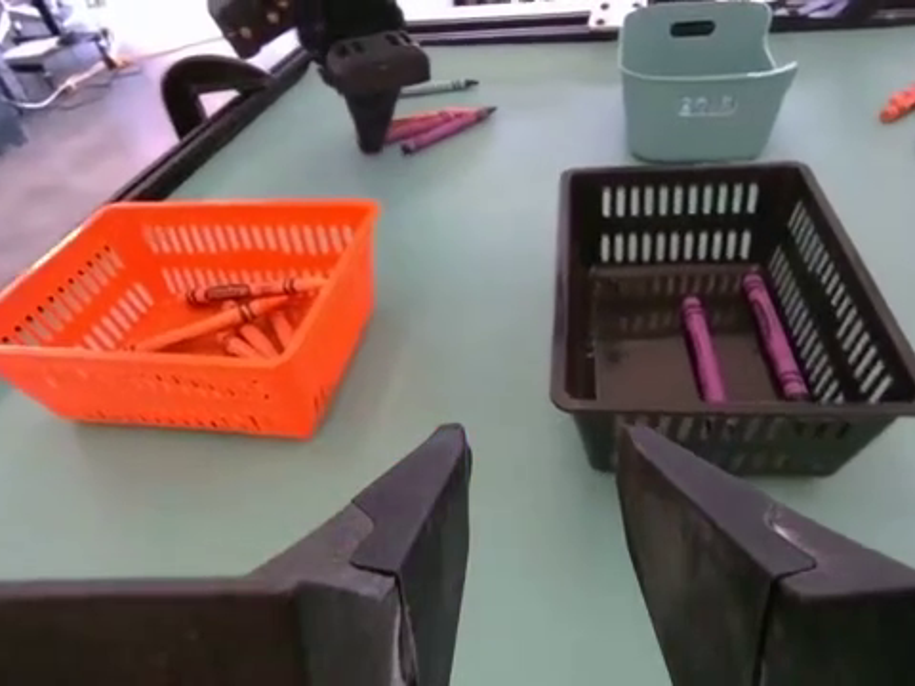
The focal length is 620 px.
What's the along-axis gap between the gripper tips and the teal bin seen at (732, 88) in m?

The teal bin seen at (732, 88): 0.294 meters.

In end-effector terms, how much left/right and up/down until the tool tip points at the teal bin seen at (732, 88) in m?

0.134 meters right and 0.077 meters up to line up with the teal bin seen at (732, 88).

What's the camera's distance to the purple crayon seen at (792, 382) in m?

Depth: 0.248 meters.

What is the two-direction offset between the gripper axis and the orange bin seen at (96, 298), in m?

To line the gripper up with the orange bin seen at (96, 298) in its own frame, it should move 0.205 meters left and 0.025 meters down.

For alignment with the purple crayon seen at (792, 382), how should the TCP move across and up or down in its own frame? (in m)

The in-plane displacement from the gripper axis to the purple crayon seen at (792, 382) amounts to 0.113 meters right and 0.041 meters down.

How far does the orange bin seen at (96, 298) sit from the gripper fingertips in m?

Around 0.287 meters to the orange bin seen at (96, 298).

